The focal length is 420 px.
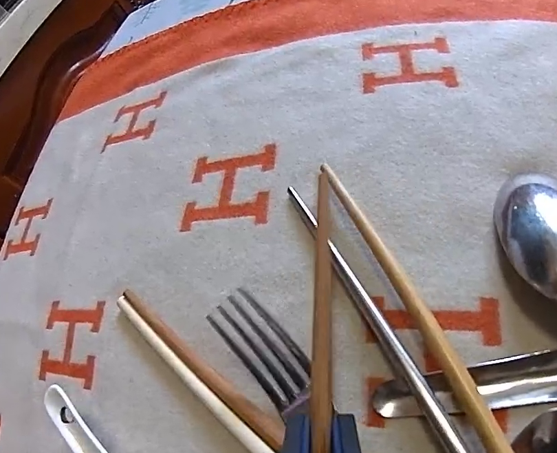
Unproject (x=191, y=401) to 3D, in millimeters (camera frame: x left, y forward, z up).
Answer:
(35, 150, -66)

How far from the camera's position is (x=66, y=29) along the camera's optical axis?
1.398 ft

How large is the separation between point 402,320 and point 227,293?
71 mm

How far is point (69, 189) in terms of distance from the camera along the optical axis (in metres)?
0.263

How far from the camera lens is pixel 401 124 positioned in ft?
0.582

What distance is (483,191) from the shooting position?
5.76 inches

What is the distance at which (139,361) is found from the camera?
0.169 m

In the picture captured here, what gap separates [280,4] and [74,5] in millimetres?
323

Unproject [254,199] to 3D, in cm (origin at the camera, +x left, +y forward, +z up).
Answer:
(1.1, 18.7, 1.2)

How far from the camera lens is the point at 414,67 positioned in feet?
0.635

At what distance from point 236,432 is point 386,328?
64 millimetres

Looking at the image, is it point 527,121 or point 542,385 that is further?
point 527,121

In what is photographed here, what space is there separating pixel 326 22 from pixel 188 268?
17.3 cm

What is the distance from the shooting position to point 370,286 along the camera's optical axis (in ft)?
0.477

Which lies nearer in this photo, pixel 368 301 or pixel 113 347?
pixel 368 301

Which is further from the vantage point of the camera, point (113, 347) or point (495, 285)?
point (113, 347)

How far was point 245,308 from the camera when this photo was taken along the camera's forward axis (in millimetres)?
160

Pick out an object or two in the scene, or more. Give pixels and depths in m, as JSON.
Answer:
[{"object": "fork", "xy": [263, 345], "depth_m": 0.150}]
